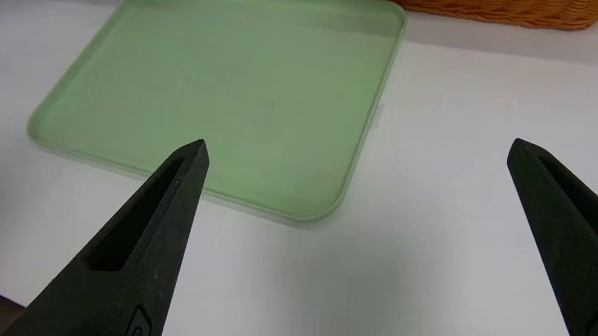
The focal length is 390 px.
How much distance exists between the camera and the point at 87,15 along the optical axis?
22.17 inches

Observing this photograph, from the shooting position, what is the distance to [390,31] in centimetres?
41.5

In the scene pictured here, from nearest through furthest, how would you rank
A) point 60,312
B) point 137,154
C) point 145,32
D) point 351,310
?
point 60,312 → point 351,310 → point 137,154 → point 145,32

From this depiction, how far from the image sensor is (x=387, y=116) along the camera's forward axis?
14.40 inches

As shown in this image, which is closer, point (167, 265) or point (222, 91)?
point (167, 265)

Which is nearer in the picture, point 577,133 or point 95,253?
point 95,253

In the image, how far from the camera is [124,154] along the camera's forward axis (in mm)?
417

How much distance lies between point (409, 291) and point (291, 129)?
18.4 cm

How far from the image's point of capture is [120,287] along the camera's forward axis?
0.07 meters

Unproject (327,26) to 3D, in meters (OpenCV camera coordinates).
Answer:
(0.032, -0.159, 0.439)

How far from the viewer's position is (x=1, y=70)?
1.788ft

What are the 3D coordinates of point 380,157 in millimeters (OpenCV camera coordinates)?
(73, -9, 347)

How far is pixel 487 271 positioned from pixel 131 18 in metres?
0.52

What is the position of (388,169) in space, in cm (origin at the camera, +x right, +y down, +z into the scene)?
(7.9, 0.1, 34.0)

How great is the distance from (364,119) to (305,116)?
0.192 ft

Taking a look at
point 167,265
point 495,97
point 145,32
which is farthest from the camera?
point 145,32

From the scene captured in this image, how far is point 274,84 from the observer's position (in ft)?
1.36

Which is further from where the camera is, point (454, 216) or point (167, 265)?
point (454, 216)

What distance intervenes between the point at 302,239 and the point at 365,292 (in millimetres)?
68

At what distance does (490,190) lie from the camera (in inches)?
12.17

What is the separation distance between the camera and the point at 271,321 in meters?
0.30

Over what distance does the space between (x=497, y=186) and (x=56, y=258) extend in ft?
1.31

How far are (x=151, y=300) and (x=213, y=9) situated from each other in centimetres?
48.3
